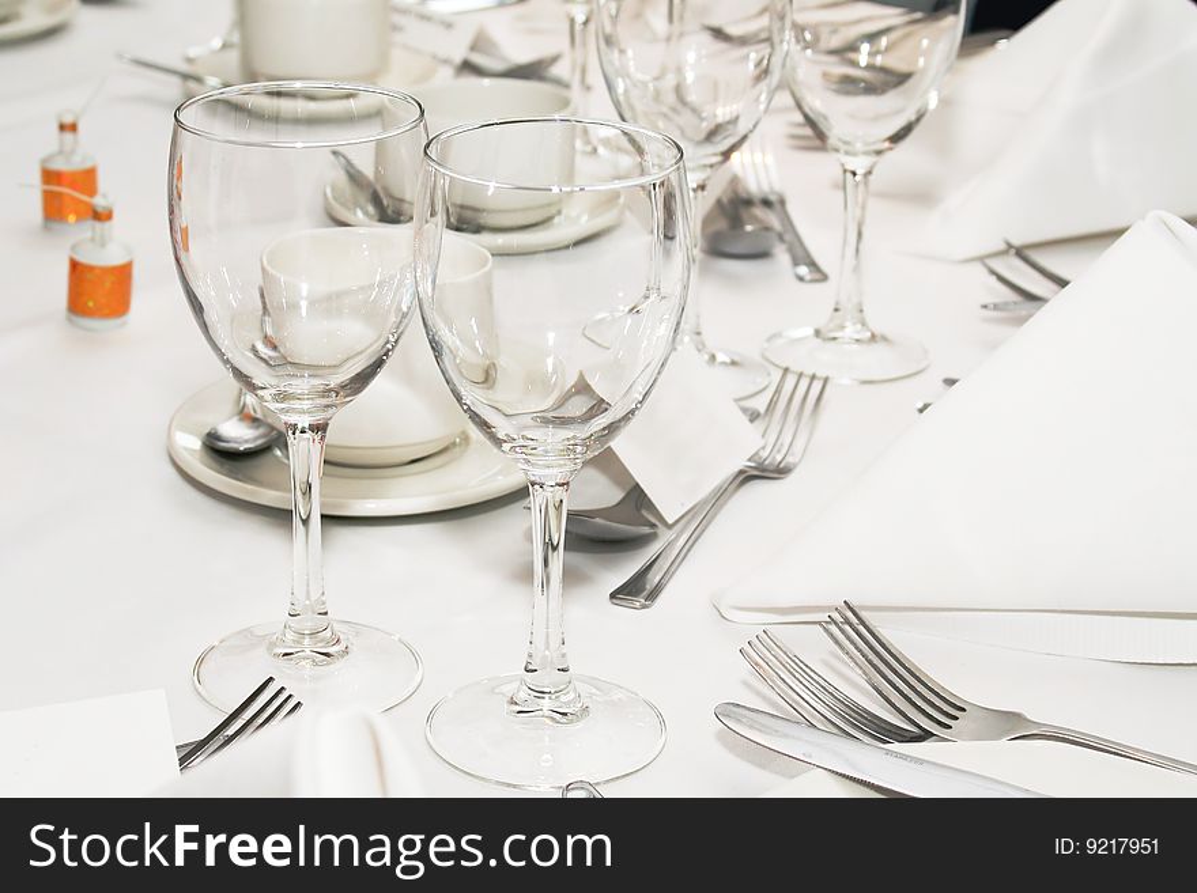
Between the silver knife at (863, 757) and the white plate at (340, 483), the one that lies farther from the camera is the white plate.
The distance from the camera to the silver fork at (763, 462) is 0.879 m.
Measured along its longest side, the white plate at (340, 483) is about 0.132 m.
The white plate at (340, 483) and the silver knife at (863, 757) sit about 0.266 m from each other.
